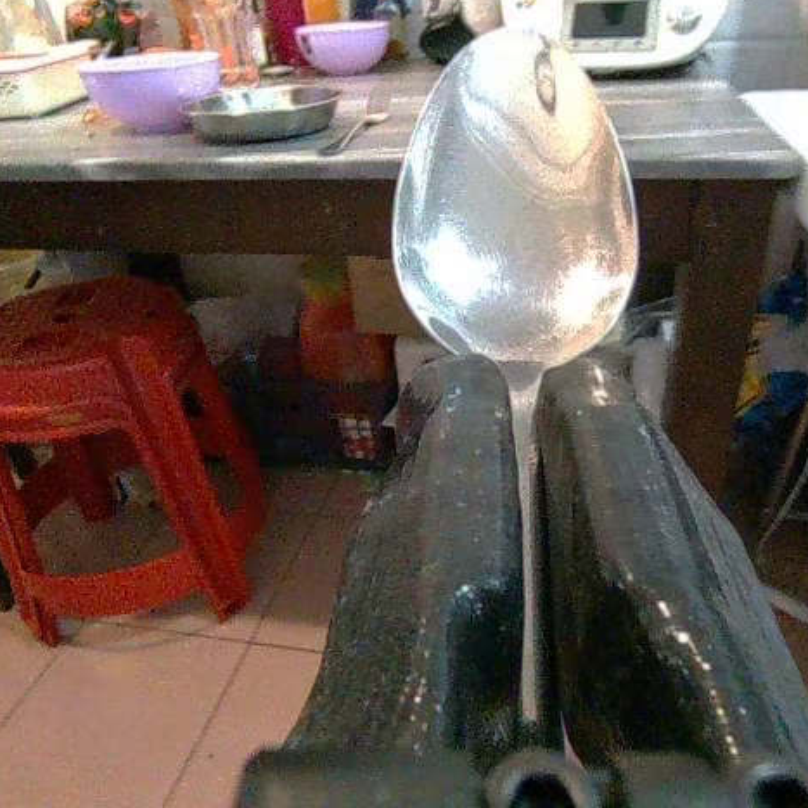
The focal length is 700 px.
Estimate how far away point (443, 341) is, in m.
0.116
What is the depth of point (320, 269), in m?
1.214
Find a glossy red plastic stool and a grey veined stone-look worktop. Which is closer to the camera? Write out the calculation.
Glossy red plastic stool: pixel (76, 428), depth ~ 87.3 cm
Grey veined stone-look worktop: pixel (656, 130), depth ~ 59.6 cm
Depths: 59.6 < 87.3
Closer to the camera: grey veined stone-look worktop
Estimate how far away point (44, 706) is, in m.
0.953
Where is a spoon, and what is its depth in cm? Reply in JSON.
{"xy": [514, 196], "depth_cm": 11.8}
